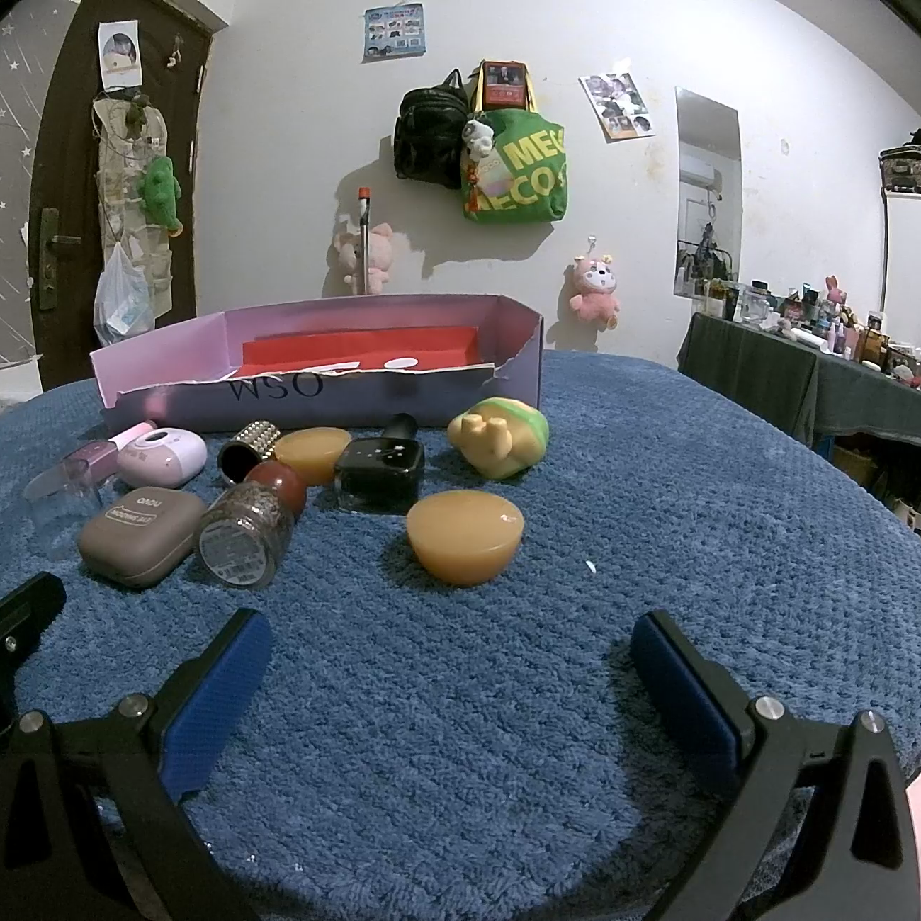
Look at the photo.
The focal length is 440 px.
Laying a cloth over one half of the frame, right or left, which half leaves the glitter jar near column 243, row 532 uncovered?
Right.
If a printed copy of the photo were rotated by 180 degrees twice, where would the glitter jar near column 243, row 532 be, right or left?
Left.
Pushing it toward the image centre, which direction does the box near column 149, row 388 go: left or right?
Right.
